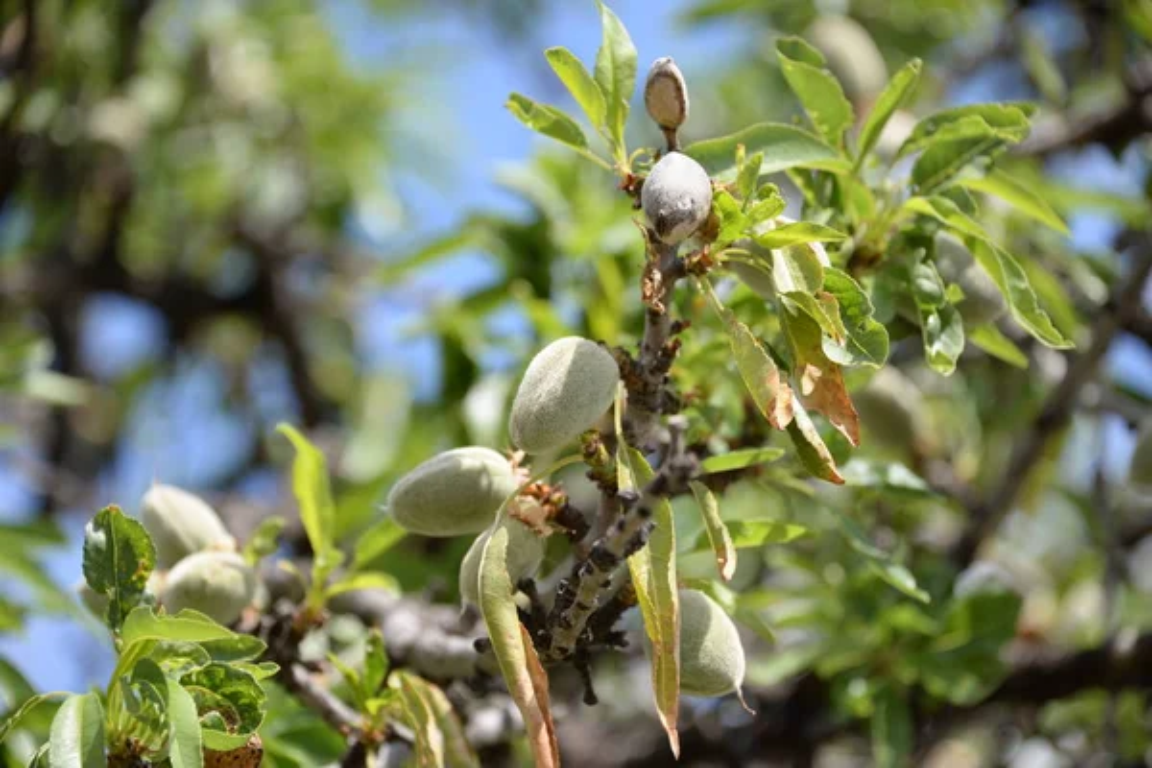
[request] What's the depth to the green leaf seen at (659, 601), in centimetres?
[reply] 48.3 cm
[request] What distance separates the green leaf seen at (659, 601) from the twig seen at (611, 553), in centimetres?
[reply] 2.3 cm
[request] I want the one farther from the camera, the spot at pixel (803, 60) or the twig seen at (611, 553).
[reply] the spot at pixel (803, 60)
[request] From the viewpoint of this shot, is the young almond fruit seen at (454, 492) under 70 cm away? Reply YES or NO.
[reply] YES
